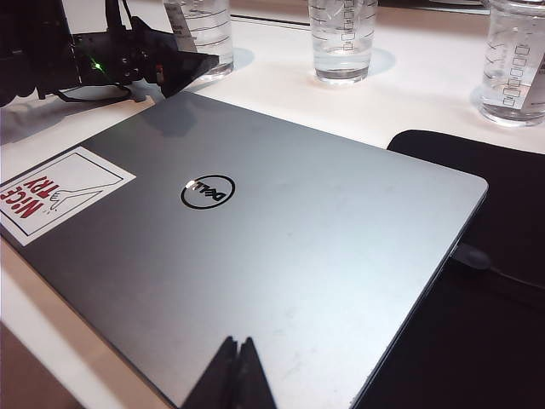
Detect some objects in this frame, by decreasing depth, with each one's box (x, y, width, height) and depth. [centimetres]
- clear measuring cup: [164, 0, 69, 80]; 45.7 cm
- clear measuring cup: [308, 0, 69, 83]; 41.5 cm
- clear measuring cup: [480, 0, 65, 126]; 33.1 cm
- silver Dell laptop: [0, 92, 487, 317]; 25.8 cm
- black mat: [357, 130, 188, 279]; 19.9 cm

